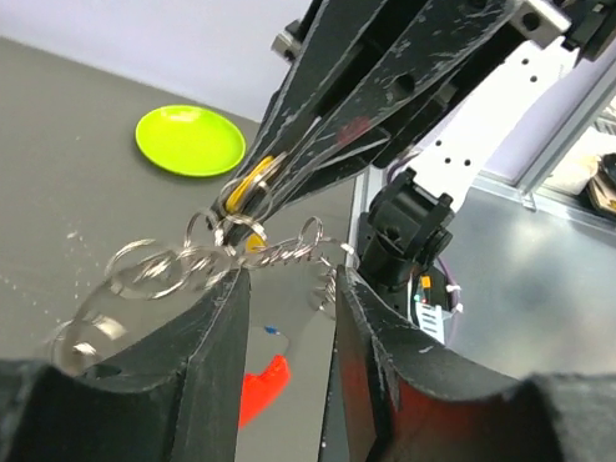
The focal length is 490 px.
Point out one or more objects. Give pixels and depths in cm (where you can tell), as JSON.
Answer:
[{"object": "red clip", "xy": [266, 385]}, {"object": "lime-green plate", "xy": [190, 140], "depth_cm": 68.7}, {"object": "rings", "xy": [175, 267]}]

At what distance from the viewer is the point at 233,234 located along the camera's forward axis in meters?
0.172

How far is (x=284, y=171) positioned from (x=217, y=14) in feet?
2.133

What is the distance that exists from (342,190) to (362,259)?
14.6 cm

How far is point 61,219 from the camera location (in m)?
0.538

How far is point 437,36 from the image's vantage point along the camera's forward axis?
0.150 m

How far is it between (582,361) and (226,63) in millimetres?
663

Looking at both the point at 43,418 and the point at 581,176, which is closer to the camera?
the point at 43,418

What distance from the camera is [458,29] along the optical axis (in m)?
0.147

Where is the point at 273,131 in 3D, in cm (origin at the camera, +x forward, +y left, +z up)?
(16.7, 1.2, 3.4)

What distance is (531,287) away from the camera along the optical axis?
0.693 meters

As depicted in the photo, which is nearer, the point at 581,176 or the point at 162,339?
the point at 162,339

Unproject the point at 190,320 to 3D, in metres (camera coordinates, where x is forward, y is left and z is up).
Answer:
(0.101, 0.024, -0.018)

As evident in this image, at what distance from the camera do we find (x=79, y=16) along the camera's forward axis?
0.761 m

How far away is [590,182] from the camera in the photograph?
2.917 ft

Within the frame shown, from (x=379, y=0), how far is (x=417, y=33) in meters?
0.016

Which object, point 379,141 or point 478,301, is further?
point 478,301

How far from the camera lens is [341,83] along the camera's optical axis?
166mm
